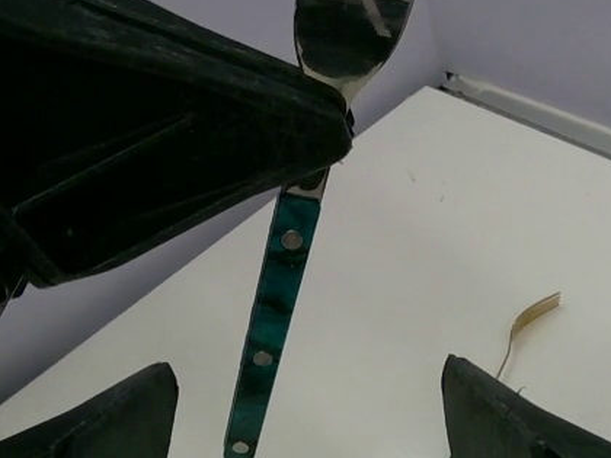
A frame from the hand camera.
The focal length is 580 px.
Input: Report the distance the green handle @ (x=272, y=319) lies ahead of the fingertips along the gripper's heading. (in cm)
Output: 2.6
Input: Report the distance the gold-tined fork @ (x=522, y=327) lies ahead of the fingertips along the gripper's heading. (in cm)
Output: 21.3
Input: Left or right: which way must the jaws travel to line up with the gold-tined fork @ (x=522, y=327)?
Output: right
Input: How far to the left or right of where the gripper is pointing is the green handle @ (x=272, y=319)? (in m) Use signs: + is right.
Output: -0.012
